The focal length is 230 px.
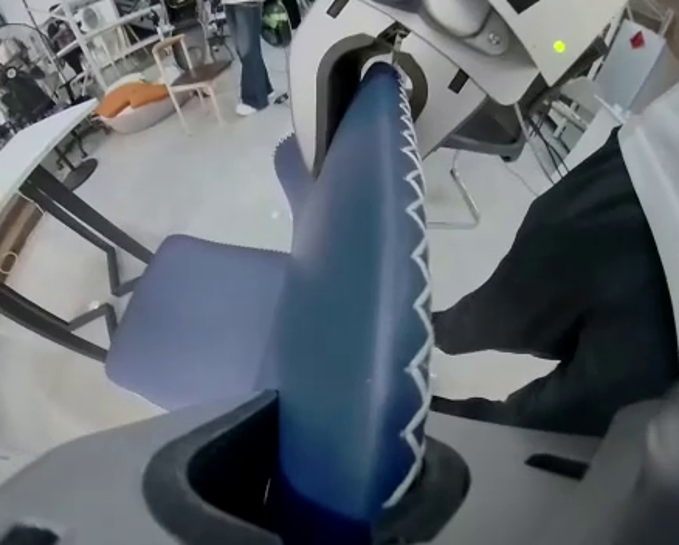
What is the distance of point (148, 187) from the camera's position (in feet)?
3.764

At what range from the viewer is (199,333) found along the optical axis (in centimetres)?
39.5

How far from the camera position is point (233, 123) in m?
1.476

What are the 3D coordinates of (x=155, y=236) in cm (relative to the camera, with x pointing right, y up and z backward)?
(-95.0, 19.5, -98.9)

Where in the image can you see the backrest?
[352, 255]

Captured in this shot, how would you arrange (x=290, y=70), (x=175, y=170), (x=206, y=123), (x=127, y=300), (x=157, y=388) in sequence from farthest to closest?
1. (x=206, y=123)
2. (x=175, y=170)
3. (x=127, y=300)
4. (x=157, y=388)
5. (x=290, y=70)

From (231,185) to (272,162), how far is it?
0.285 meters

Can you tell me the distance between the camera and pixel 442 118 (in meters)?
0.114

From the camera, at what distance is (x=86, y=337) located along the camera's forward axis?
692 mm

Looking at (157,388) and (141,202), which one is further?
(141,202)

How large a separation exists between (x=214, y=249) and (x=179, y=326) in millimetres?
190

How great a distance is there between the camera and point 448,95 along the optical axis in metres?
0.103

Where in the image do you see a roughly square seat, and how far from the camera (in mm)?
(193, 320), 402 mm

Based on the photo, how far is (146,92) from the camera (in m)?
1.296

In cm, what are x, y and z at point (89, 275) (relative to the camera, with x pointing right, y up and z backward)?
(-129.4, -1.0, -81.0)

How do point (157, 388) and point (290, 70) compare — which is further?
point (157, 388)

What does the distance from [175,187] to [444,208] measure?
1.552 m

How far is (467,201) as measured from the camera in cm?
127.8

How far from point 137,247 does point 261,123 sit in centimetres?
130.0
